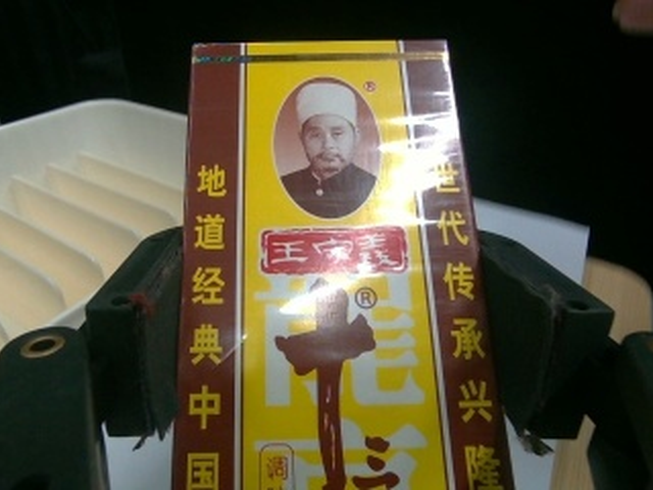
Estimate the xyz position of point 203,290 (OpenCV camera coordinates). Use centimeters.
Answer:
(-2.0, 0.8, 7.1)

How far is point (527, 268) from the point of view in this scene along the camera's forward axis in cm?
7.4

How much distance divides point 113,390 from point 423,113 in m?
0.072

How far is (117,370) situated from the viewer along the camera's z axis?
0.195ft

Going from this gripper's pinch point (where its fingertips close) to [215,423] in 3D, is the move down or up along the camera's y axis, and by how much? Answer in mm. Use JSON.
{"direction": "down", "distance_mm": 21}

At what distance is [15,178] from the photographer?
26.8cm

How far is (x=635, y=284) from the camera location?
33.8 centimetres

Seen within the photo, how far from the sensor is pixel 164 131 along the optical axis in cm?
29.7

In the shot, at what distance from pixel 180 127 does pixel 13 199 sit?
0.119m

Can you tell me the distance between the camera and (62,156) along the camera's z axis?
0.298 metres

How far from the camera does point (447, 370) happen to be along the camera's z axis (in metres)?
0.072

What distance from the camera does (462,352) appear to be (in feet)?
0.241

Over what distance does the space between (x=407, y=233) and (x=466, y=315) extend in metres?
0.017

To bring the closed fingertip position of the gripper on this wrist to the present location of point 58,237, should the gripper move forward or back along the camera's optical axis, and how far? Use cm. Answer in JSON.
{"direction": "forward", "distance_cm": 10.4}

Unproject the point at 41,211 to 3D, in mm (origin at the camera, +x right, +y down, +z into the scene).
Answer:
(-177, -21, 257)

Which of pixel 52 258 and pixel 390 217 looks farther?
pixel 52 258

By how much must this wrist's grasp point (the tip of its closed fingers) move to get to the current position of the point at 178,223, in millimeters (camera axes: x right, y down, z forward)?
(-84, -19, 132)

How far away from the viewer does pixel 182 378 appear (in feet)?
0.220

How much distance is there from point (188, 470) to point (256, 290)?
29 mm

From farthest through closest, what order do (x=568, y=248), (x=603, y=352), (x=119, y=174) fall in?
1. (x=568, y=248)
2. (x=119, y=174)
3. (x=603, y=352)

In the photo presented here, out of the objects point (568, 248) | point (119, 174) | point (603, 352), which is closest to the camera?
point (603, 352)

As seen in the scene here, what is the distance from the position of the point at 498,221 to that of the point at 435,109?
0.336 metres

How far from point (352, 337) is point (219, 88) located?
0.052 m

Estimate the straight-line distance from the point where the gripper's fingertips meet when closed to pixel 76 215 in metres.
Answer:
0.198

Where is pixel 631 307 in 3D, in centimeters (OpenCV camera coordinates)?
(20.4, 4.2, 31.7)

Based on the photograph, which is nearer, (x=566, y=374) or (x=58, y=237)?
(x=566, y=374)

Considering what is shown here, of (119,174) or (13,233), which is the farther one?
(119,174)
